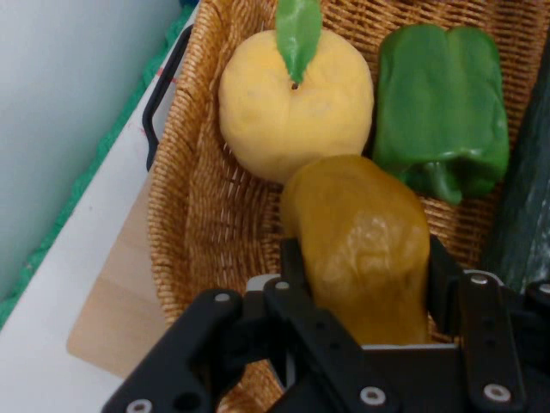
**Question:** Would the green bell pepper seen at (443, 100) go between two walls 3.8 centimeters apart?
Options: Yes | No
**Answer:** No

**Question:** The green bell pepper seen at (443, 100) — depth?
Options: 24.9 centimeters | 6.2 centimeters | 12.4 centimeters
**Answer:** 24.9 centimeters

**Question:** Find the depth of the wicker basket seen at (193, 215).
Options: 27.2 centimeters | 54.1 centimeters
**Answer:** 27.2 centimeters

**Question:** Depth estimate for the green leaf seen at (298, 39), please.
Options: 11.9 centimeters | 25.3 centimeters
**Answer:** 25.3 centimeters

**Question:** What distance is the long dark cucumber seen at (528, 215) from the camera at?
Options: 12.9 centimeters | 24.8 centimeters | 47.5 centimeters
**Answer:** 24.8 centimeters

